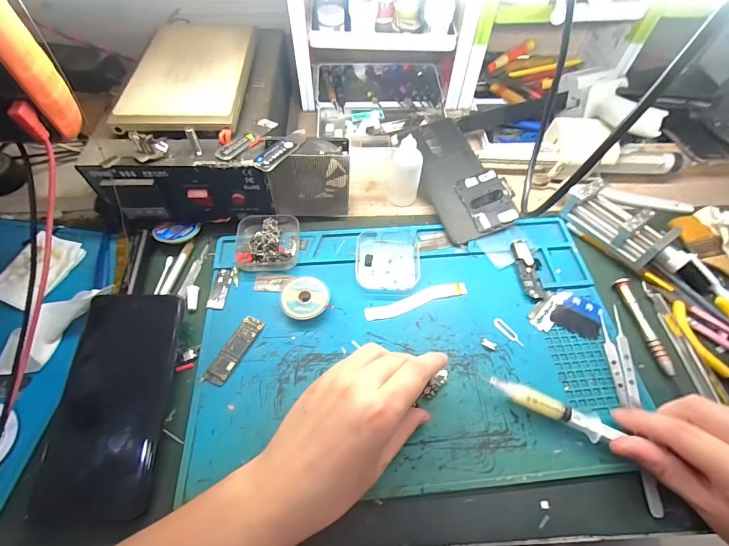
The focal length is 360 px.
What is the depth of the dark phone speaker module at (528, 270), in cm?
36.9
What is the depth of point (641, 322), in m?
0.334
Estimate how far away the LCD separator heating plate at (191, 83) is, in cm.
36.7
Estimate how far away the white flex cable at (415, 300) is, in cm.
34.9
